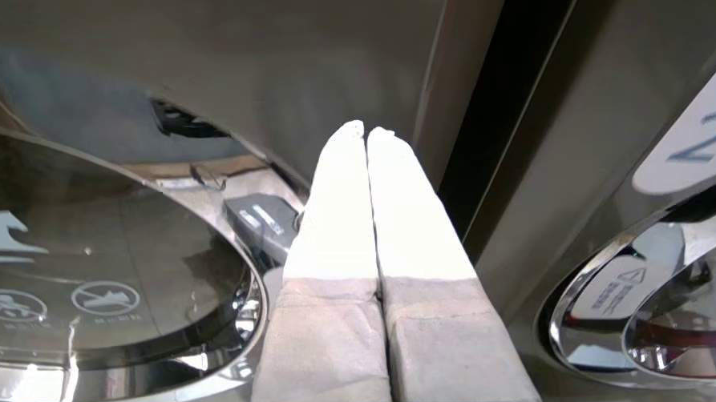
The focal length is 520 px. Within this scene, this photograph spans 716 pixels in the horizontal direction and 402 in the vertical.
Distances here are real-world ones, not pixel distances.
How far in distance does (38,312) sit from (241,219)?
233mm

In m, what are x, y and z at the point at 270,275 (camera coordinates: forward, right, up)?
(0.422, -0.071, -0.060)

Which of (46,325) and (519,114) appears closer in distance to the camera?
(519,114)

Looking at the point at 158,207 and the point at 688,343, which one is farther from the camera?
the point at 688,343

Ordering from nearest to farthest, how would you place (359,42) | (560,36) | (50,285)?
(359,42) < (560,36) < (50,285)

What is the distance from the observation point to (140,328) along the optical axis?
1.621ft

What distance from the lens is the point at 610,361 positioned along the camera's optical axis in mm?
607

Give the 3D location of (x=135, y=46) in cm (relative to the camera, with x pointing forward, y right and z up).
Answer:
(21.6, -9.6, 6.7)

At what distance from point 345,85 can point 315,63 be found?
0.022 meters

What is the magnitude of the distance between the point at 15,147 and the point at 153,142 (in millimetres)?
83

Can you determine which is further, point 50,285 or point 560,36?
point 50,285

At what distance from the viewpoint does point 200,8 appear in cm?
20.9

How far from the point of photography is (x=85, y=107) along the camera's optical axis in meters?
0.254

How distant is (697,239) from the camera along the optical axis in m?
0.417

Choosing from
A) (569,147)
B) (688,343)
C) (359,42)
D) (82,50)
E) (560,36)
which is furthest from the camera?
(688,343)

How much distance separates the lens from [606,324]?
0.531m

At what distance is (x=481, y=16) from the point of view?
26.1cm

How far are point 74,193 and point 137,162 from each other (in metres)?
0.068

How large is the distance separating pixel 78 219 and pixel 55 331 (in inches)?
7.20

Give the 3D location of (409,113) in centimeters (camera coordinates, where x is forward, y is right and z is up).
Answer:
(28.8, 2.8, 4.8)

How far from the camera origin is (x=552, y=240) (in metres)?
0.415

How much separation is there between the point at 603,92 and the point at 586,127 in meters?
0.028

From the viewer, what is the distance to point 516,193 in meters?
0.393
